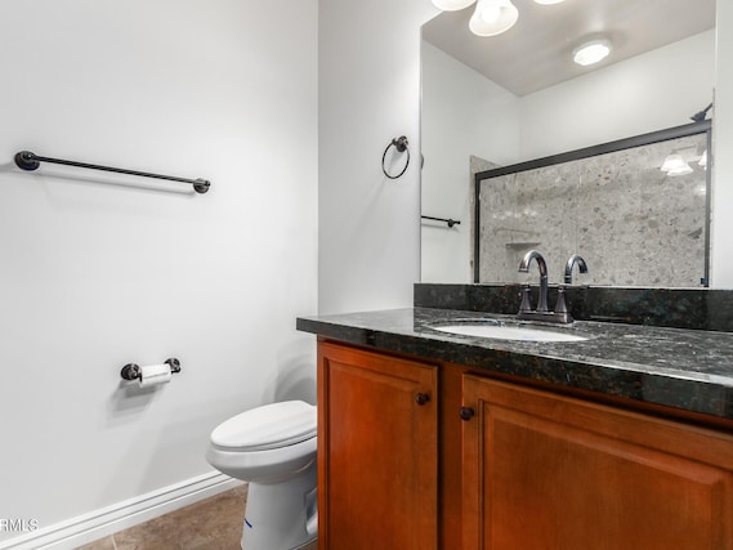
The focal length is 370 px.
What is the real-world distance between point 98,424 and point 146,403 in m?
0.16

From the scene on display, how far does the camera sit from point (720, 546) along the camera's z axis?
49 cm

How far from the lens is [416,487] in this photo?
87 cm

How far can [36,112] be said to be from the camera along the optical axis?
4.10 ft

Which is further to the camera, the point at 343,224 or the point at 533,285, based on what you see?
the point at 343,224

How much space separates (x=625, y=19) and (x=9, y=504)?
2.45m

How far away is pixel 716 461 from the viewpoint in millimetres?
494

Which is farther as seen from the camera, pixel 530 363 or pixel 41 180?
pixel 41 180

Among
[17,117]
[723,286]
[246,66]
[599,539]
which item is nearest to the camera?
[599,539]

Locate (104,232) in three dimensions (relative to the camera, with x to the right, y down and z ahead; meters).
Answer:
(-0.99, -0.16, 1.39)

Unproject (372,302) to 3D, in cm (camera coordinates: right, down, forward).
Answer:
(3, 13, 175)

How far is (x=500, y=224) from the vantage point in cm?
136

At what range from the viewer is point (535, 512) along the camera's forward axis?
2.17 ft

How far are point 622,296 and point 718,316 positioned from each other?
20cm

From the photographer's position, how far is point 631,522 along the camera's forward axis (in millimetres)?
559

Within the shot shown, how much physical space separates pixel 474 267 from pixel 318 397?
29.2 inches

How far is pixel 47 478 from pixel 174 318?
0.66 m

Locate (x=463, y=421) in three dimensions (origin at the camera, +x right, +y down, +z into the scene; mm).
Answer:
(198, 303, 770)

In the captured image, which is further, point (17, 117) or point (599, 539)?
point (17, 117)

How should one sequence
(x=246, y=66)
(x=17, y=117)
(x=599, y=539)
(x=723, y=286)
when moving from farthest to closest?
(x=246, y=66)
(x=17, y=117)
(x=723, y=286)
(x=599, y=539)

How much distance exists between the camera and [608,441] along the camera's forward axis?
581mm

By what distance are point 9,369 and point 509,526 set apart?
154 cm

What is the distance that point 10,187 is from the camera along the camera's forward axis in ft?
3.98
